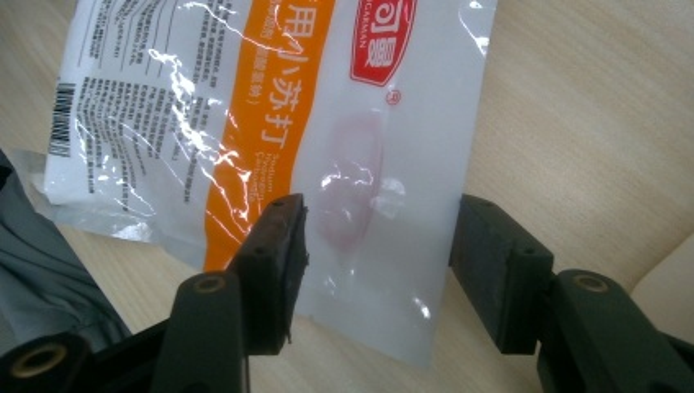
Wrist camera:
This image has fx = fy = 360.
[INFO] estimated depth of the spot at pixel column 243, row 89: 139mm
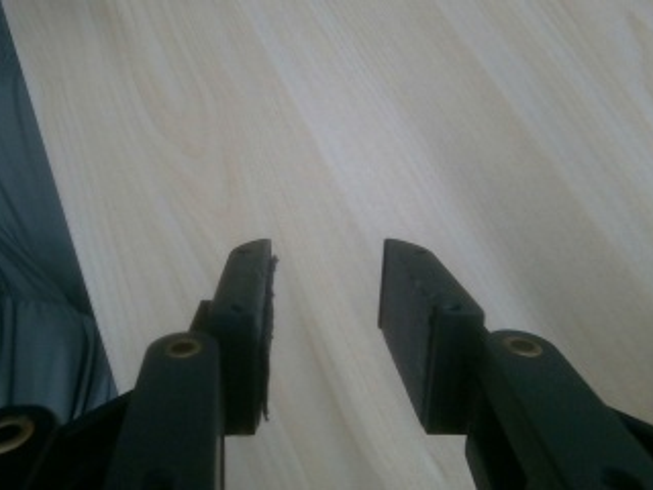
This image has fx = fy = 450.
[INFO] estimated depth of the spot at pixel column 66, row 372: 233mm
